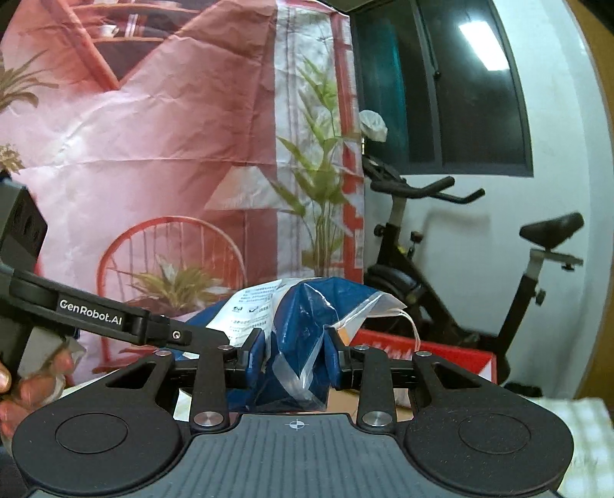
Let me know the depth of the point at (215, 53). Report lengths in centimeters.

61.9

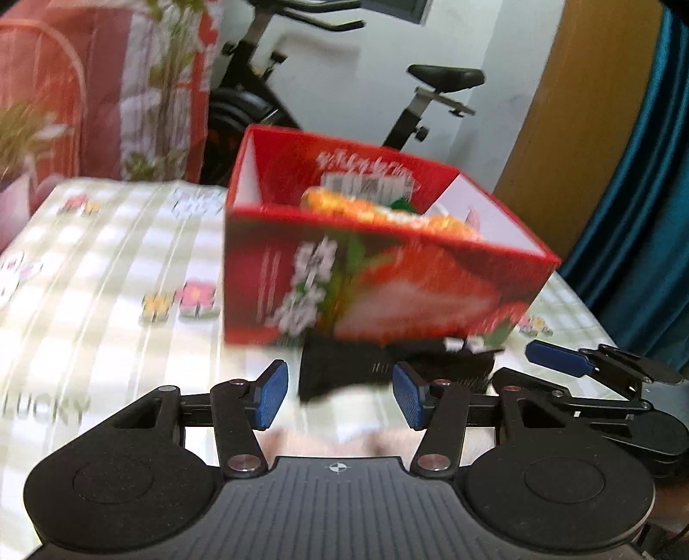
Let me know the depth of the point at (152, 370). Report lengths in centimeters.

22.0

